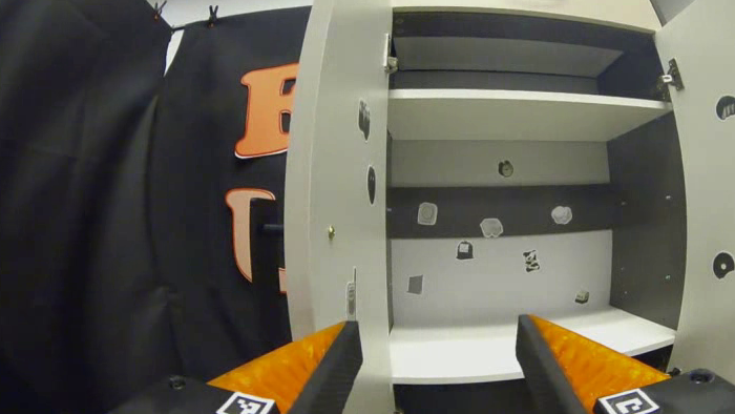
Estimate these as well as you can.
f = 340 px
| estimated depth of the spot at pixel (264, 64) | 92cm |
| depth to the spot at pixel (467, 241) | 70cm |
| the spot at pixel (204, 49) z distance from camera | 93cm |
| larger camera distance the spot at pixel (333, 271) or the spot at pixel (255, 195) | the spot at pixel (255, 195) |
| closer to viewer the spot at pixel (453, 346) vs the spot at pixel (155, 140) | the spot at pixel (453, 346) |
